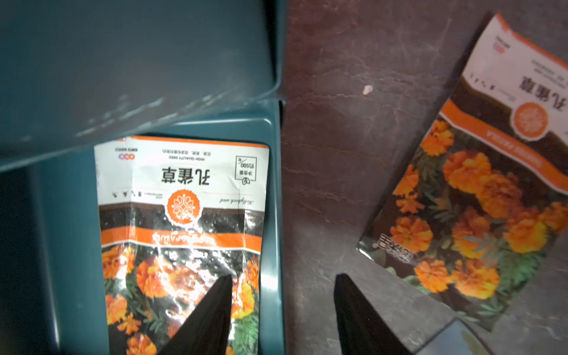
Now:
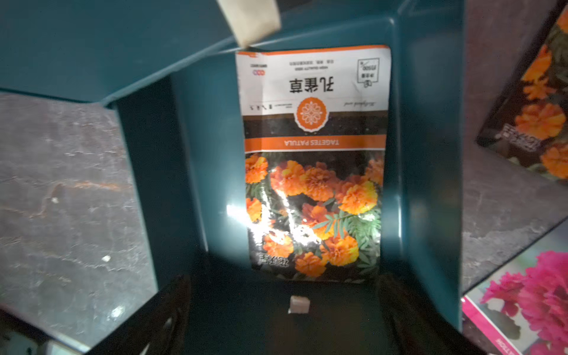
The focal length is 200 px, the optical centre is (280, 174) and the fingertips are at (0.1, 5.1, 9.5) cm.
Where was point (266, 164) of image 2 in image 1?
[132, 257]
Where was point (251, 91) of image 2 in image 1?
[114, 176]
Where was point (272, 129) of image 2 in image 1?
[140, 219]
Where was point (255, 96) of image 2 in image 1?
[121, 182]
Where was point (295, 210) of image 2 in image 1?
[161, 314]
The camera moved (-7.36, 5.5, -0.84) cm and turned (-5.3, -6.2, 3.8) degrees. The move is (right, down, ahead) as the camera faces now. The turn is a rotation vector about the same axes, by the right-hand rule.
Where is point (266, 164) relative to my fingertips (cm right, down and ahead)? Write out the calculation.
Same point in image 1: (132, 257)
Lens distortion: small
With the camera's turn undone = (132, 257) rotated by (5.3, 6.2, -3.8) degrees = (172, 239)
Parallax in x = 172 − 266 = -94 px
Pixels from centre = 172 − 280 = -108 px
Depth = (focal length × move right − pixels from centre × move ahead) ÷ parallax = (200 × (-7.36) − (-108) × (-0.84)) ÷ (-94) = (-1472 − 90.72) ÷ (-94) = -1562.72 ÷ (-94) = 16.6 cm
Right of the camera = (x − centre x) × depth ÷ focal length = (266 − 280) × 16.6 ÷ 200 = -1.2 cm
Down from the camera = (y − centre y) × depth ÷ focal length = (164 − 174) × 16.6 ÷ 200 = -0.8 cm
Offset = (right, down, depth) − fingertips = (-1.2, -0.8, 16.6) − (0.1, 5.1, 9.5) = (-1.3, -5.9, 7.1) cm
If I closed now, would that point be between the fingertips? no
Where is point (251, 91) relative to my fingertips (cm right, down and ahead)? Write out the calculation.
Same point in image 1: (114, 176)
Lens distortion: small
With the camera's turn undone = (114, 176) rotated by (5.3, 6.2, -3.8) degrees = (147, 168)
Parallax in x = 147 − 251 = -104 px
Pixels from centre = 147 − 280 = -133 px
Depth = (focal length × move right − pixels from centre × move ahead) ÷ parallax = (200 × (-7.36) − (-133) × (-0.84)) ÷ (-104) = (-1472 − 111.72) ÷ (-104) = -1583.72 ÷ (-104) = 15.2 cm
Right of the camera ≈ -2.2 cm
Down from the camera ≈ -5.9 cm
Offset = (right, down, depth) − fingertips = (-2.2, -5.9, 15.2) − (0.1, 5.1, 9.5) = (-2.3, -11.0, 5.7) cm
If I closed now, would that point be between the fingertips? no
